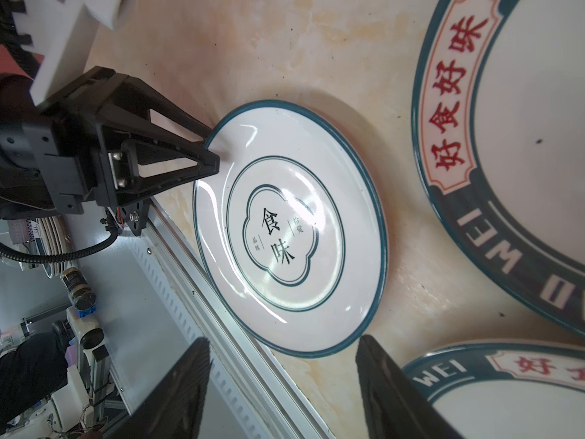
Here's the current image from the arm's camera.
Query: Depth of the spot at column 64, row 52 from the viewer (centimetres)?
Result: The z-distance from the camera to the spot at column 64, row 52 is 12.7 cm.
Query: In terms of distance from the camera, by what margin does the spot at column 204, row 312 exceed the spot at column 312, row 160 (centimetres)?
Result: The spot at column 204, row 312 sits deeper in the scene than the spot at column 312, row 160, by 13.6 cm.
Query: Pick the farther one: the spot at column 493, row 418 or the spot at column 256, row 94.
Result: Comparing how far the spot at column 493, row 418 and the spot at column 256, row 94 are from the camera, the farther is the spot at column 256, row 94.
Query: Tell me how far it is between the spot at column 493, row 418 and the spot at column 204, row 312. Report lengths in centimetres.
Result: The real-world distance between the spot at column 493, row 418 and the spot at column 204, row 312 is approximately 26.7 cm.
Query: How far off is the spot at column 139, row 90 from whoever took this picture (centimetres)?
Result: The spot at column 139, row 90 sits 17.9 cm from the camera.
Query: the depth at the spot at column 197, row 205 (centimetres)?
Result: Along the camera's viewing axis, the spot at column 197, row 205 is 23.2 cm out.
